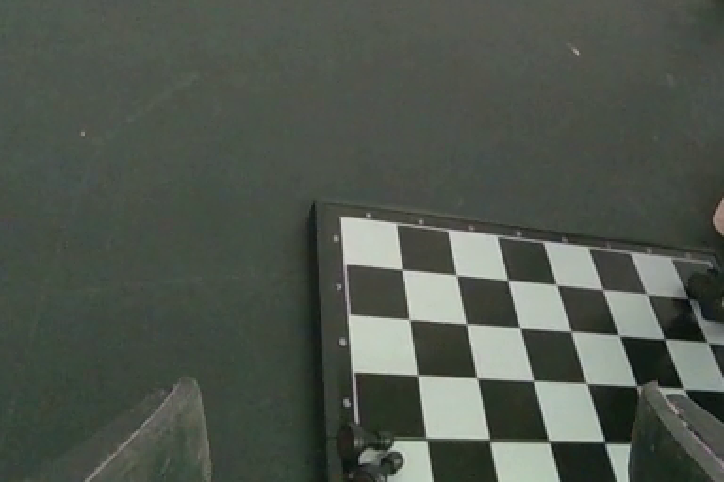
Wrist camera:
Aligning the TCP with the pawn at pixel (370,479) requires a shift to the left.
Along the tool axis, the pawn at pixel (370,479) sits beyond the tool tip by 0.15 meters.
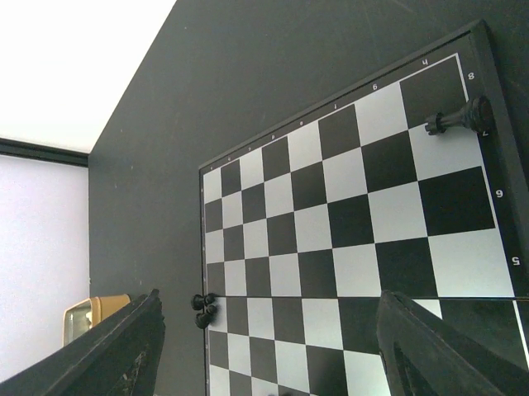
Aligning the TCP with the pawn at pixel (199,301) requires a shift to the left.
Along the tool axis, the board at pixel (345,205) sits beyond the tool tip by 0.12 meters.
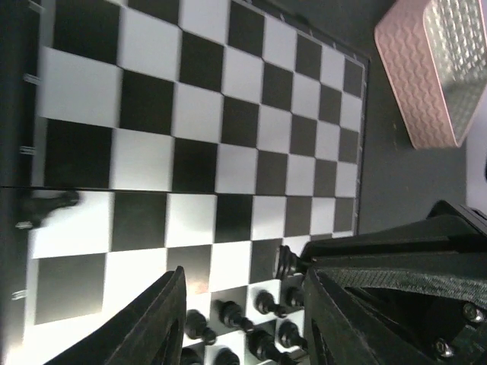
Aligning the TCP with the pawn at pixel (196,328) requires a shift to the left.
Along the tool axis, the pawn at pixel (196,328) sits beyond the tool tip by 0.05 meters.
